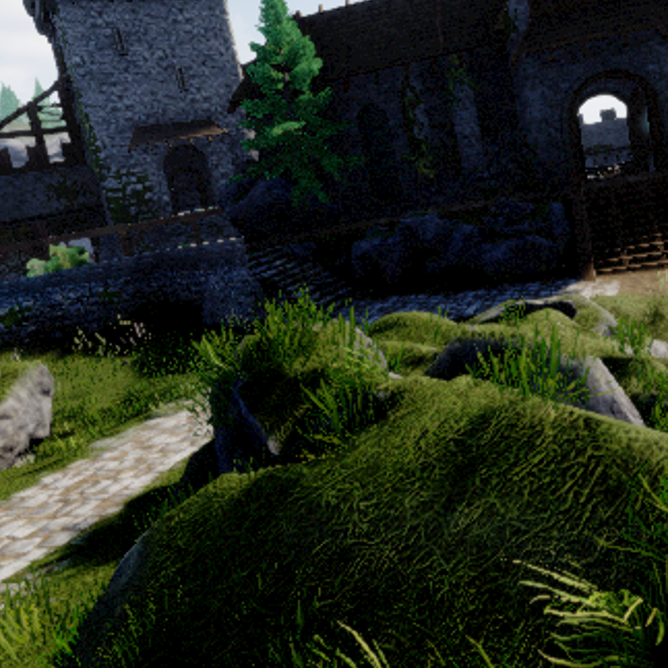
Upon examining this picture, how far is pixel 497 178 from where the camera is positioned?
84.1 ft

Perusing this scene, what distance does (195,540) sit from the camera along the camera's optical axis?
528 centimetres

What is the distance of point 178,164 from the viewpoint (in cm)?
4339

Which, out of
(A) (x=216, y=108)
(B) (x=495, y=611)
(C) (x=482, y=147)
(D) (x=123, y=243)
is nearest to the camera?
(B) (x=495, y=611)

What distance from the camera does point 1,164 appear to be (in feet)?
136

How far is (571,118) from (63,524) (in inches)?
781

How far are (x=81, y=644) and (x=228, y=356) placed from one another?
11.5ft

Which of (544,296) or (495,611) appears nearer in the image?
(495,611)

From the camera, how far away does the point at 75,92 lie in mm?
40501

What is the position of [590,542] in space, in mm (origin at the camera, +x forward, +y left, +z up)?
(3698, -1443, -1150)

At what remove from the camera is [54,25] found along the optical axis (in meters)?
41.8

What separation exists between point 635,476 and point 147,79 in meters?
42.9

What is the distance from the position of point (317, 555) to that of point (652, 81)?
69.5 feet

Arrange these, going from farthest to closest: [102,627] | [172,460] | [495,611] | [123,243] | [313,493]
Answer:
[123,243] → [172,460] → [102,627] → [313,493] → [495,611]

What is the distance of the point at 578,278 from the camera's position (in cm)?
1724

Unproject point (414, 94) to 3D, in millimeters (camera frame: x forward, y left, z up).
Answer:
(25882, -3312, 9859)

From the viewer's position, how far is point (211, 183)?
43.7 meters

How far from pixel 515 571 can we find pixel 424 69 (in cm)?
2511

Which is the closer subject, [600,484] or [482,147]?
[600,484]

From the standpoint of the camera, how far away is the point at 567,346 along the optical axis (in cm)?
1020

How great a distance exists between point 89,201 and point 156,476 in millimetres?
37315

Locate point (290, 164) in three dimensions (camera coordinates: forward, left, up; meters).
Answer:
(24.70, 1.55, 6.45)
